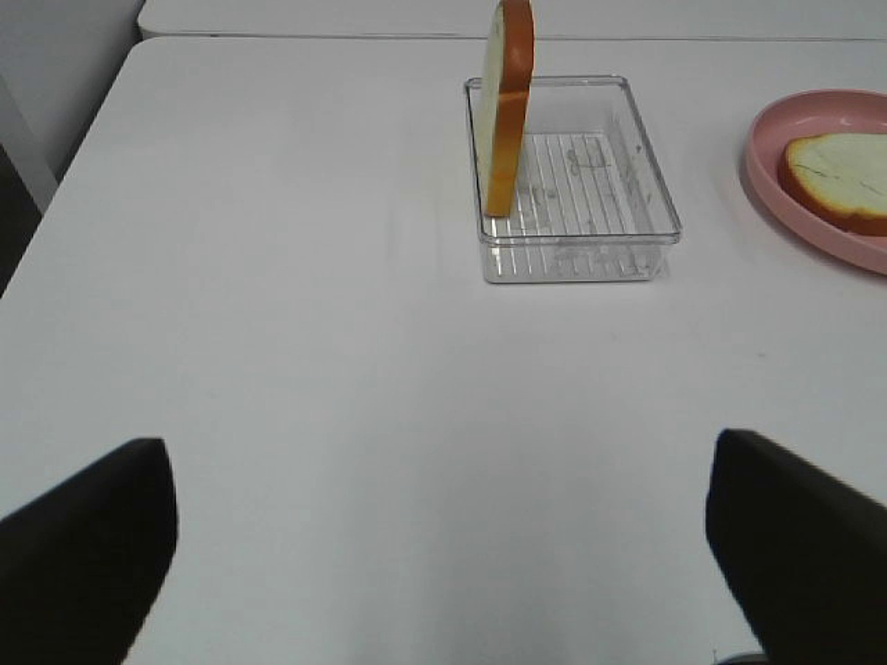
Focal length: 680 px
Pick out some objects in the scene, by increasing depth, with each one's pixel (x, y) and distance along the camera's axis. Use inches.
1. bread slice: [509, 56]; 17.3 in
2. bread slice: [841, 178]; 20.5 in
3. pink plate: [812, 112]; 23.2 in

